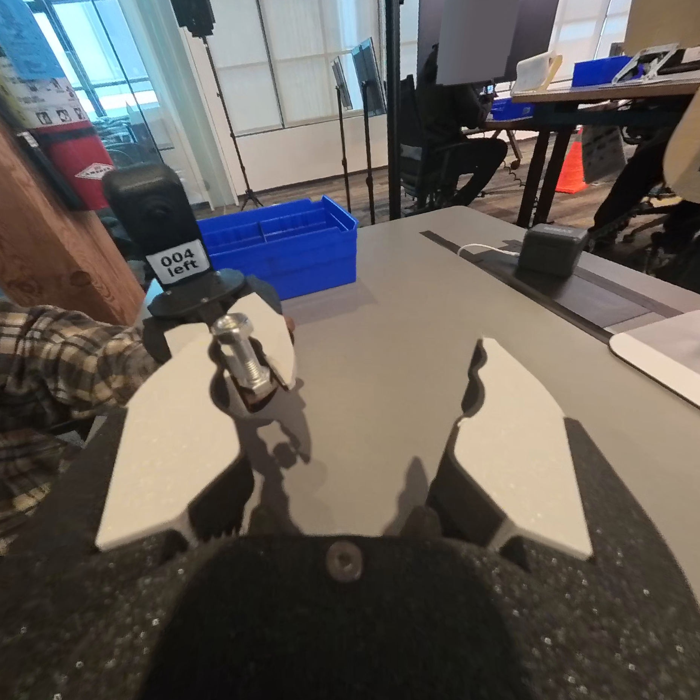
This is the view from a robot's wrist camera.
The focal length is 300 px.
<question>What distance is pixel (171, 316) from the camera at?</question>
<answer>0.21 metres</answer>
<question>What distance is pixel (159, 412) from the camera at?</question>
<answer>0.08 metres</answer>
<question>What distance is pixel (370, 102) from the camera at?</question>
<answer>1.73 metres</answer>
<question>What distance is pixel (584, 106) from the camera at?</question>
<answer>1.76 metres</answer>
